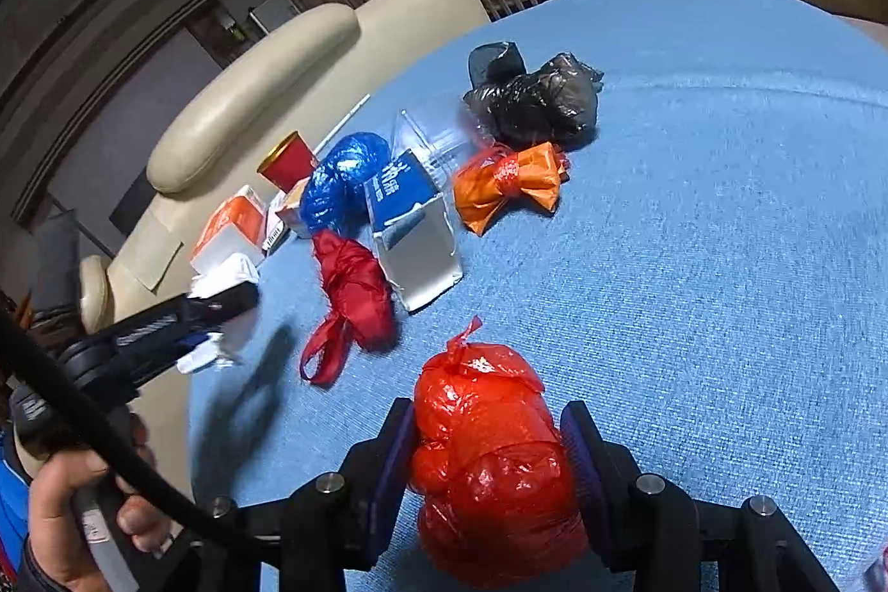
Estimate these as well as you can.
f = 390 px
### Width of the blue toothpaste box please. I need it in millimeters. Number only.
38

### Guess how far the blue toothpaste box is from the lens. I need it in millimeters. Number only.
189

